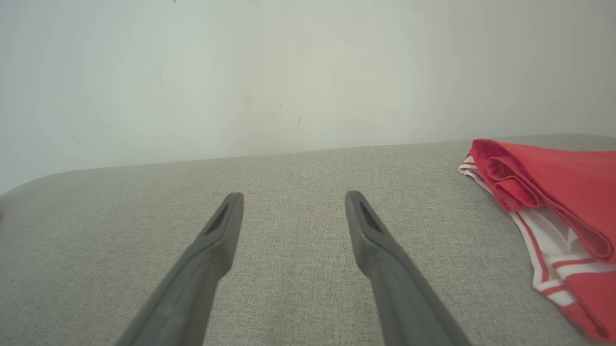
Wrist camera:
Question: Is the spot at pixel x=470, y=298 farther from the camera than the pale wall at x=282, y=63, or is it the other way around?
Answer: pale wall at x=282, y=63

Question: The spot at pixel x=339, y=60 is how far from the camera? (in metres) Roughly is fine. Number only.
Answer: 0.46

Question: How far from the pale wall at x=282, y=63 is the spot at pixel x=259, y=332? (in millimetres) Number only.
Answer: 442

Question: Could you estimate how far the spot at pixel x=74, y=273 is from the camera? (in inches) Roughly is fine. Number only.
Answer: 8

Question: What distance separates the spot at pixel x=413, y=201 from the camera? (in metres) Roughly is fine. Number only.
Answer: 0.24

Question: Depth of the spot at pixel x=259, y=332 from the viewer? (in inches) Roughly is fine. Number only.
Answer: 6

